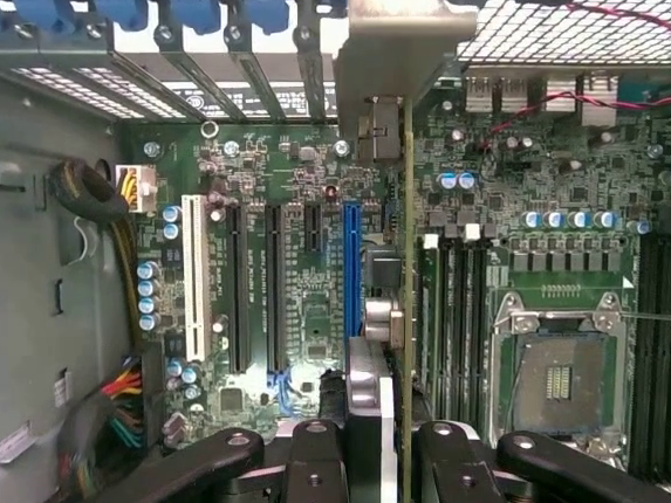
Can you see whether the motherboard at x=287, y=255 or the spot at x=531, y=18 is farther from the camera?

The motherboard at x=287, y=255.

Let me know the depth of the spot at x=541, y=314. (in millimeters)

Close to 246 millimeters.

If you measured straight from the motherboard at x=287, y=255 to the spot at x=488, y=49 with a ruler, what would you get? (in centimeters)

I get 13.8 centimeters.

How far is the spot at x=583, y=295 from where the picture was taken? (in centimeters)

The spot at x=583, y=295 sits about 25.1 centimeters away.

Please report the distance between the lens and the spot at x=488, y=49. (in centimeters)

Roughly 18.8 centimeters from the viewpoint.

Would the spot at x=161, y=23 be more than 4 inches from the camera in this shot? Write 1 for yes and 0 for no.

1

